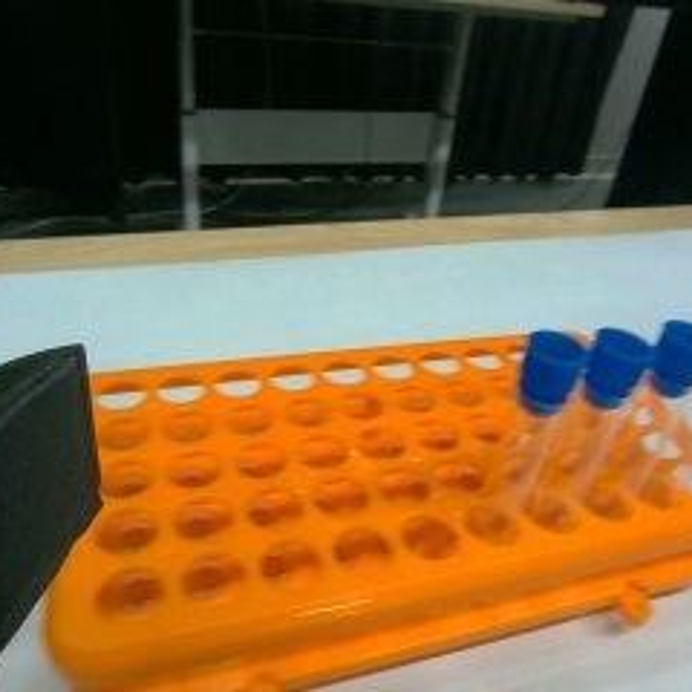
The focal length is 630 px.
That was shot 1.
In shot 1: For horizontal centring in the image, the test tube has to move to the left.
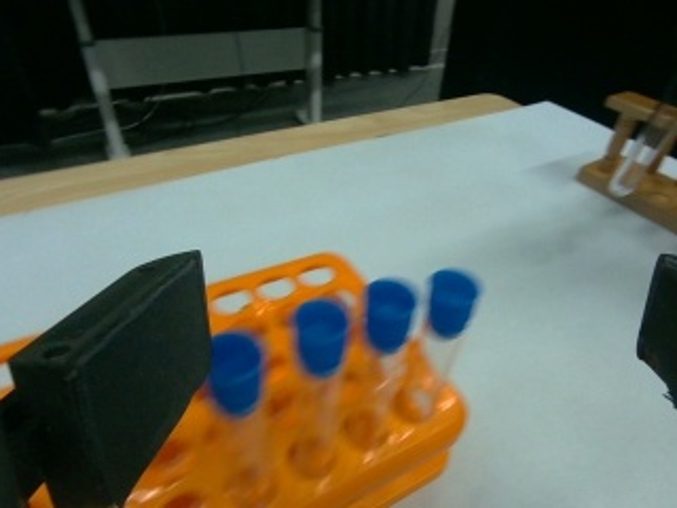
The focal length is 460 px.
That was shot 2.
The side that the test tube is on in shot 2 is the left.
